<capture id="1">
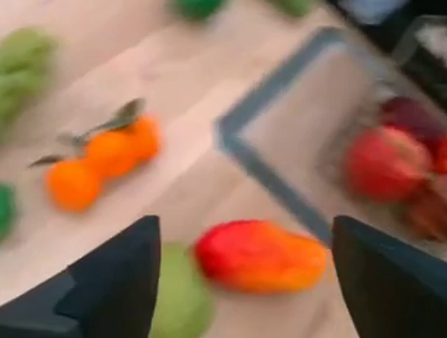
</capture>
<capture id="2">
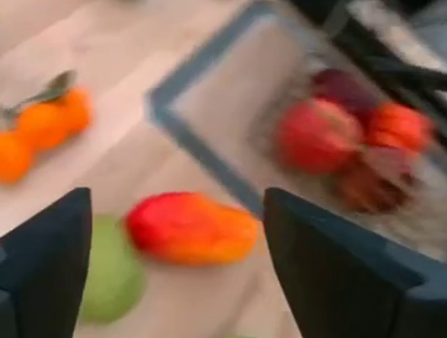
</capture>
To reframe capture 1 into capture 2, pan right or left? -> right
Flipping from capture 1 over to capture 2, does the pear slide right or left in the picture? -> left
